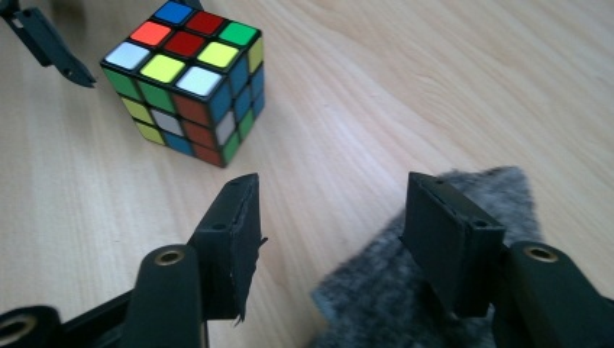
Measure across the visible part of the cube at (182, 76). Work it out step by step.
Real span ≈ 8.1 cm
Edges: (112, 51), (262, 106)
Span in the image = √((262 - 112)² + (106 - 51)²) = 160 px
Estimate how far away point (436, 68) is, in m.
0.243
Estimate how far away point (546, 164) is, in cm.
20.4
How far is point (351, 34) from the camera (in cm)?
25.6
